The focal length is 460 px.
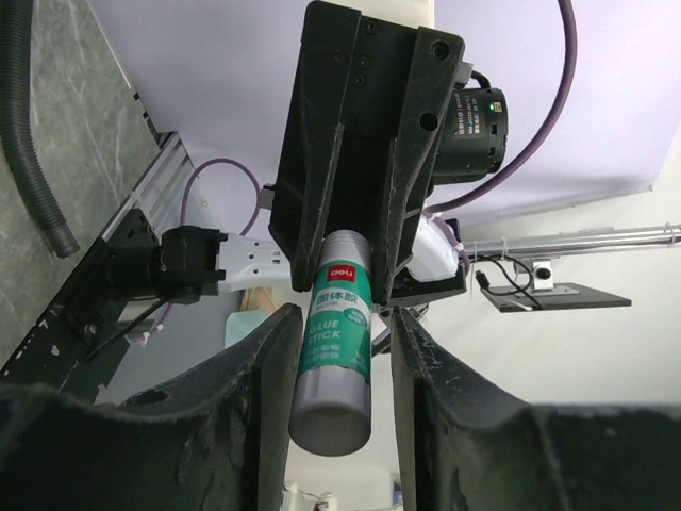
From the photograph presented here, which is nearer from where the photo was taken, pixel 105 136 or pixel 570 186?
pixel 105 136

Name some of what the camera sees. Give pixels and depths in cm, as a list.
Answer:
- glue stick (335,351): 11.3 cm

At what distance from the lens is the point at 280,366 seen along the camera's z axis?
0.350 feet

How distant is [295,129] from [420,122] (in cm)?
5.6

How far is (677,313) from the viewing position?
1.276 metres

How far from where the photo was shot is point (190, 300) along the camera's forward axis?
1.796 feet

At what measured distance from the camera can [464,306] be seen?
51.70 inches

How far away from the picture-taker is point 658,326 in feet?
4.312

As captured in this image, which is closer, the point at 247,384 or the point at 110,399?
the point at 247,384

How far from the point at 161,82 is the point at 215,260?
34.9cm

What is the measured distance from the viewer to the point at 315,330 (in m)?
0.123

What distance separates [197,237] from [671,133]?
33.31 inches

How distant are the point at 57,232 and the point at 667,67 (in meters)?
0.904

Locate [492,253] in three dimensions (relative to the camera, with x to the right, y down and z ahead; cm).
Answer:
(28.9, -0.3, 86.1)

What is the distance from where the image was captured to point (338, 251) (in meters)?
0.158

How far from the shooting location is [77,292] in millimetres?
528

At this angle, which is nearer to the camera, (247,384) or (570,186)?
(247,384)

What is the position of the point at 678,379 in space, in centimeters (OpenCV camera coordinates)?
(115.4, 42.4, 149.1)
